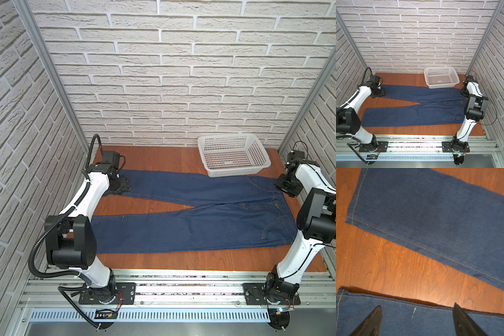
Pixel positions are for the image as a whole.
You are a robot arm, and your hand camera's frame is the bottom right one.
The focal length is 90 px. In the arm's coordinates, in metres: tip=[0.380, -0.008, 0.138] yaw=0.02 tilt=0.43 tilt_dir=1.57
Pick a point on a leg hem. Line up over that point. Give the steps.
Leg hem: pixel (338, 299)
Spot straight below the gripper: (417, 275)
Offset right in the image ≈ -0.181 m
Offset up in the image ≈ -0.048 m
Image right, in the arm's axes = (cos(yaw), sin(yaw)) = (cos(0.02), sin(0.02)) = (1.000, 0.020)
Image up, in the arm's axes = (-sin(yaw), cos(yaw)) = (-0.020, 1.000)
Move = offset right × image right + offset up × image up = -0.181 × (1.000, 0.020) + (-0.048) × (-0.020, 1.000) = (-0.180, -0.052) m
Target = tip + move = (0.380, -0.008) + (-0.180, -0.052) = (0.200, -0.060) m
Length of the move = √((-0.180)² + (-0.052)²) = 0.187 m
Lined up already (within 0.02 m)? 0.187 ≥ 0.02, so no
